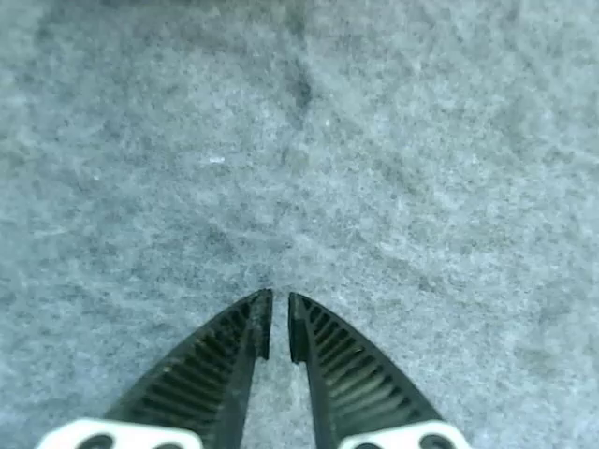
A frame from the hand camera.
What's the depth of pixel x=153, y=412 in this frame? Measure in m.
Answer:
0.079 m, roughly.
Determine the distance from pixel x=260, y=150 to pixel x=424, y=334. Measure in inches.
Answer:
approx 3.1 in
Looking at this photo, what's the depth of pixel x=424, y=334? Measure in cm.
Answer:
Depth: 13.5 cm.
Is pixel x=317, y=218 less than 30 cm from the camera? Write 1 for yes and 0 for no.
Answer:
1
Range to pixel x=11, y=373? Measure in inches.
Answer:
Estimated at 4.8 in.
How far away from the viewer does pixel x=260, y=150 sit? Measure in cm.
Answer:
Depth: 13.6 cm.
